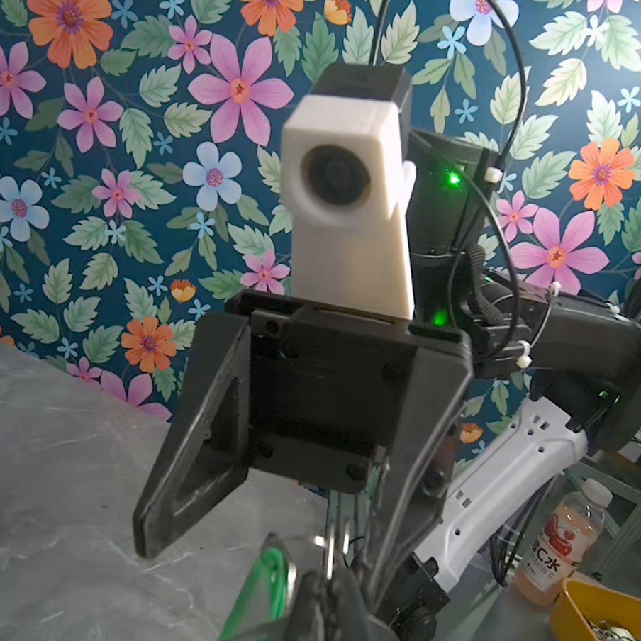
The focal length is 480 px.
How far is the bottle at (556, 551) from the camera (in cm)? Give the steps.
True span ≈ 20.0 cm
Endpoints: (525, 597), (603, 484)
Span in the image = √((603 − 525)² + (597 − 484)²) = 137 px
Distance from the camera = focal length × true span / span in the image = 480 × 20.0 / 137 = 70.1 cm
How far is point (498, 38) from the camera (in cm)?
62.4
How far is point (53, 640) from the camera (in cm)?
39.1
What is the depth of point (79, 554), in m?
0.47
